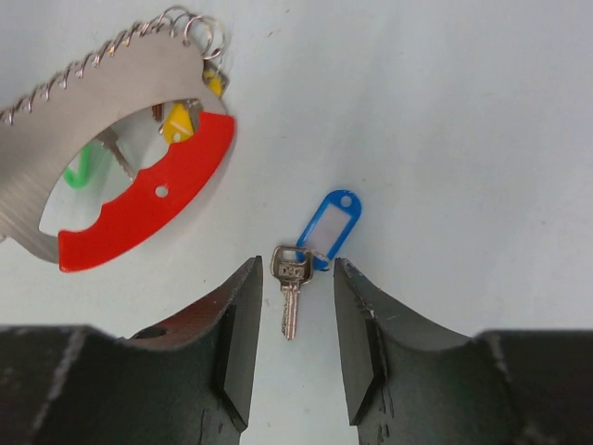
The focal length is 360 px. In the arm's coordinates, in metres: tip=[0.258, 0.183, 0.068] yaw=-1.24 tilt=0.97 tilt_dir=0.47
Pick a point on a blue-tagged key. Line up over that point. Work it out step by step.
Blue-tagged key: at (330, 226)
Spot straight below the gripper: (318, 261)
Error right in the image ≈ 0.008 m
Error up in the image ≈ 0.020 m
Image right, in the arm's axes = (cos(yaw), sin(yaw)) = (cos(-1.24), sin(-1.24)) = (0.325, -0.946)
Image up, in the arm's axes = (-sin(yaw), cos(yaw)) = (0.946, 0.325)
Move = error right × image right + error up × image up = 0.008 × (0.325, -0.946) + 0.020 × (0.946, 0.325) = (0.022, -0.001) m
New position = tip + move = (0.258, 0.183) + (0.022, -0.001) = (0.280, 0.182) m
Distance to move = √(0.022² + (-0.001)²) = 0.022 m
Lined up already (within 0.02 m)? 0.022 ≥ 0.02, so no
